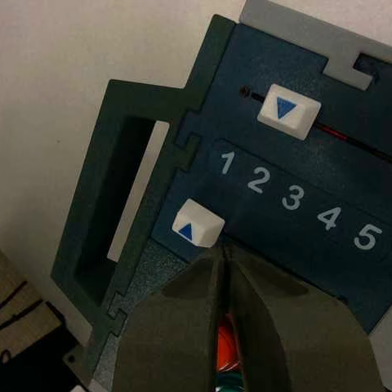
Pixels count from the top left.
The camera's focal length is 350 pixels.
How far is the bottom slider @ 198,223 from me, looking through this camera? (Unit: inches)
about 5.5 inches
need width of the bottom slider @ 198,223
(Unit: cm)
about 1.9 centimeters
